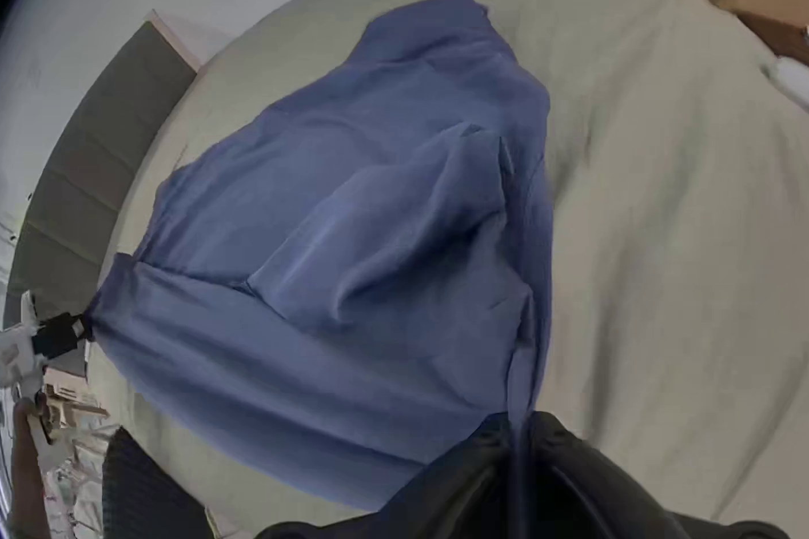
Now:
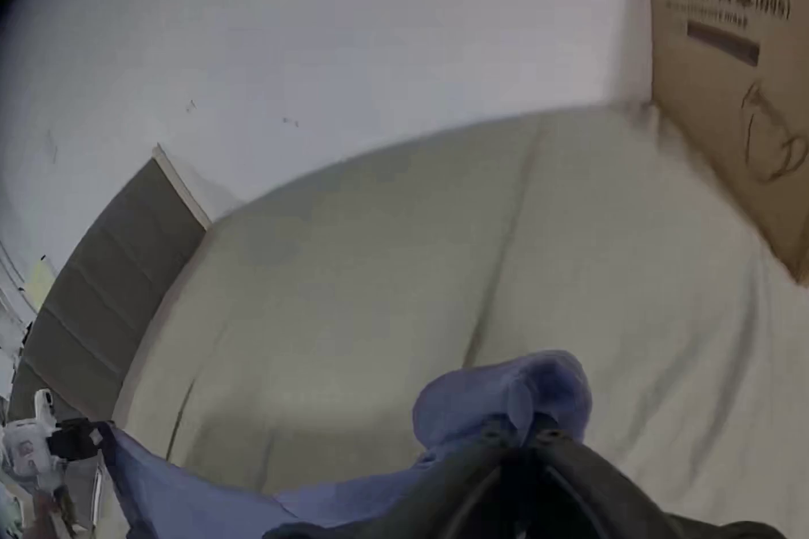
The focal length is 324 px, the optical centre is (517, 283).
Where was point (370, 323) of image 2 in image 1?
[351, 30]
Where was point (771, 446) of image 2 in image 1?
[673, 60]
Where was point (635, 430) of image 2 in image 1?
[546, 35]
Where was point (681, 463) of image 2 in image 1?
[585, 52]
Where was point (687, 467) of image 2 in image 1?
[590, 54]
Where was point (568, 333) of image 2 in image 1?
[503, 2]
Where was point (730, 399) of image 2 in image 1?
[633, 31]
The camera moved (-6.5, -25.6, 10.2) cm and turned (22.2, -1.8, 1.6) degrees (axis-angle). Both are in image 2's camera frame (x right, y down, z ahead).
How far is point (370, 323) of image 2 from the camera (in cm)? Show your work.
Same point in image 1: (351, 30)
Lens distortion: too large to triangulate
Depth ≈ 36.1 cm
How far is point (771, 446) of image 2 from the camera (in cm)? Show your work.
Same point in image 1: (673, 60)
Lens distortion: too large to triangulate
Depth ≈ 20.1 cm
